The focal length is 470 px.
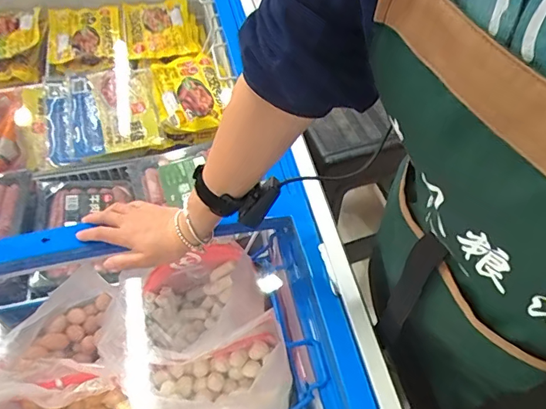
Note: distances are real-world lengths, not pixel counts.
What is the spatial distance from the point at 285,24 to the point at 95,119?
0.748 metres

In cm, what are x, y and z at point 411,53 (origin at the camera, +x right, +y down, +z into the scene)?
(8.1, -8.9, 27.6)

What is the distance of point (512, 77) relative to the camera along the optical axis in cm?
22.0

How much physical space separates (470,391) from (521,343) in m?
0.203

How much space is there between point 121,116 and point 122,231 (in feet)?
5.555

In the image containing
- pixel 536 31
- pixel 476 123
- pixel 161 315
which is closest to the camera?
pixel 536 31

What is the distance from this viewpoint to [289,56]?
37.1cm

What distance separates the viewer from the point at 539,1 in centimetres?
20.8

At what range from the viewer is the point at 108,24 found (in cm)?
127.0

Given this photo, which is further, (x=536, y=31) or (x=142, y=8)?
(x=142, y=8)

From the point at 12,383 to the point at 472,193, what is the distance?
61.2cm

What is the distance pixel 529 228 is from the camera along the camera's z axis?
0.237 meters

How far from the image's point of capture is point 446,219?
29.1cm

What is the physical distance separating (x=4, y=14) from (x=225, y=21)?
0.564 m

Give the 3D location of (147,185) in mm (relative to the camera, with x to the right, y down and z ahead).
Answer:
(-230, -35, 855)

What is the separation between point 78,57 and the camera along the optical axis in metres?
1.173

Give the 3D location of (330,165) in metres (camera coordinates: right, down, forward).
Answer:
(0.124, -0.084, 1.014)

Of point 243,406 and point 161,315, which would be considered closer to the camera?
point 243,406

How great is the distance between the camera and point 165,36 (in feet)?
4.067

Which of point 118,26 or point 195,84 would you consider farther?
point 118,26

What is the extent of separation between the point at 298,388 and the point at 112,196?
0.510 meters

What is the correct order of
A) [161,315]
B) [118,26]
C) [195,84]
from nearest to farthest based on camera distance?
[161,315], [195,84], [118,26]

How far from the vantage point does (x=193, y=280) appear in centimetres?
83.0
